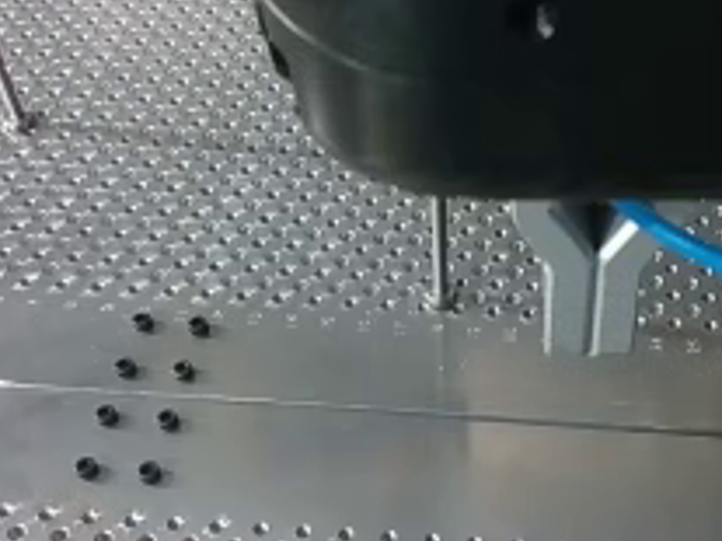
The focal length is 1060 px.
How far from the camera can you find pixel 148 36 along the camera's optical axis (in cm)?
77.0

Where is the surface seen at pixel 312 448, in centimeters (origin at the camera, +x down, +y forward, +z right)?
(8.9, 53.7, -2.4)

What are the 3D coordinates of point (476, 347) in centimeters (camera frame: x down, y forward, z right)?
(4.2, 57.1, 6.2)

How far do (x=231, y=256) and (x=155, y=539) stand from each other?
17.7 centimetres

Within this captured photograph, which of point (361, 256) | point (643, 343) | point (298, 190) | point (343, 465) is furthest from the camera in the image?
point (298, 190)

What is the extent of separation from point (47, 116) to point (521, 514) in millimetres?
411

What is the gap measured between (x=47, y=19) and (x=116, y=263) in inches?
9.95

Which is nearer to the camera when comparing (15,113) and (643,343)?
(643,343)

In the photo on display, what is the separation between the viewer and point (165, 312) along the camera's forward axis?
60.2 centimetres

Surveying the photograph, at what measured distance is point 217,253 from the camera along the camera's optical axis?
24.74 inches

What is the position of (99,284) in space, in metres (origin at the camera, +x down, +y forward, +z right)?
(0.008, 0.620, -0.144)

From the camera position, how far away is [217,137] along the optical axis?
69.6 cm

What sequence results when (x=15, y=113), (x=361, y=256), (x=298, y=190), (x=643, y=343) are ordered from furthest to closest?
(x=15, y=113)
(x=298, y=190)
(x=361, y=256)
(x=643, y=343)

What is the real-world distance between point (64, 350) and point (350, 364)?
5.95 inches

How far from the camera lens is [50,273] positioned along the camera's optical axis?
2.059 ft

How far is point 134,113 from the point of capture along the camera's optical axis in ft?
2.351

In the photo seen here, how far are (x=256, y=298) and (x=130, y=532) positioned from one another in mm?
147

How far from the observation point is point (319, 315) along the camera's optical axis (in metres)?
0.593

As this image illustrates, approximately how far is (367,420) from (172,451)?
0.316 ft

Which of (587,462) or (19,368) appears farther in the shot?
(19,368)

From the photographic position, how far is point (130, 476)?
0.535m

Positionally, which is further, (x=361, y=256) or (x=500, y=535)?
(x=361, y=256)

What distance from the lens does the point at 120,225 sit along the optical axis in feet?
2.130
